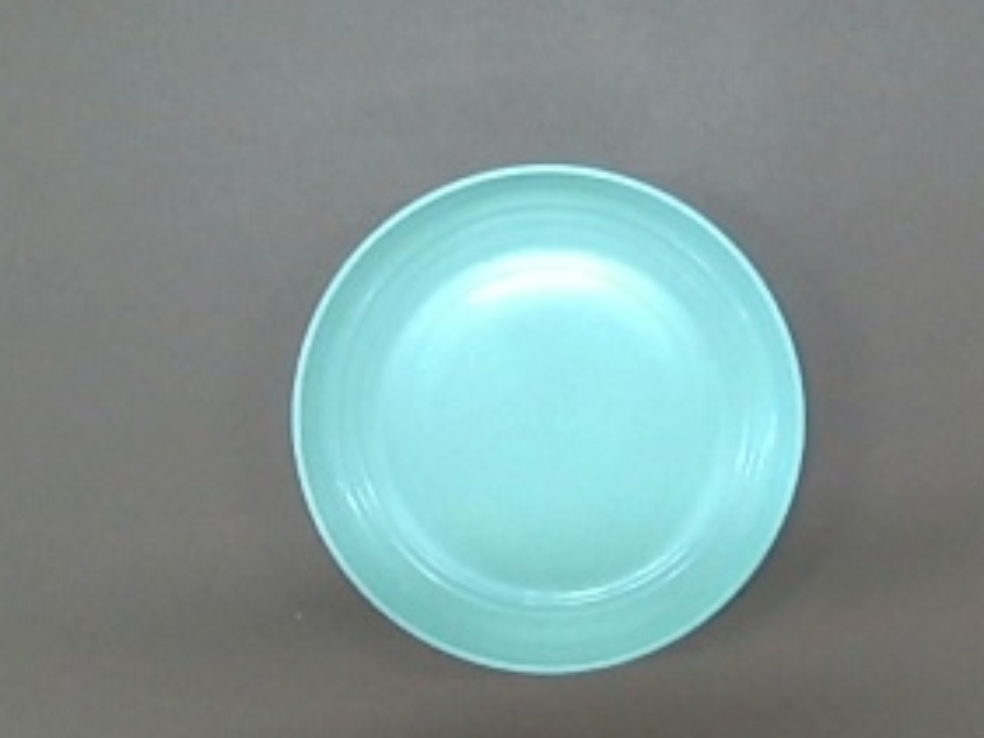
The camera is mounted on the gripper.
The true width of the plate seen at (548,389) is 7.7 in.
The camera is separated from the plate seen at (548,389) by 21.3 in.
